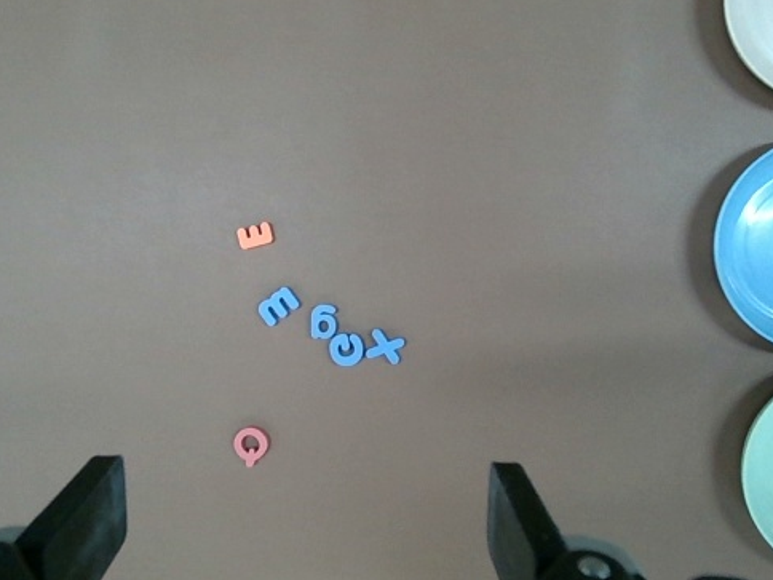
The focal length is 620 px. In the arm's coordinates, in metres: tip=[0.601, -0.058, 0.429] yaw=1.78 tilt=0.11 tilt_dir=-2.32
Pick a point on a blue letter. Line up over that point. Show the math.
Blue letter: at (275, 307)
Where the gripper would land: (366, 322)
Offset right in the picture ≈ -0.086 m
Offset up in the picture ≈ 0.016 m
Picture right, in the arm's axes = (cos(yaw), sin(yaw)) = (cos(1.78), sin(1.78)) = (-0.208, 0.978)
Picture up, in the arm's axes = (-sin(yaw), cos(yaw)) = (-0.978, -0.208)
Move = offset right · picture right + offset up · picture up = -0.086 · (-0.208, 0.978) + 0.016 · (-0.978, -0.208) = (0.002, -0.087) m
New position = tip + move = (0.601, -0.058) + (0.002, -0.087) = (0.603, -0.145) m
Length of the move = √(0.002² + (-0.087)²) = 0.087 m
Lined up to begin with (within 0.02 m)? 0.087 ≥ 0.02, so no
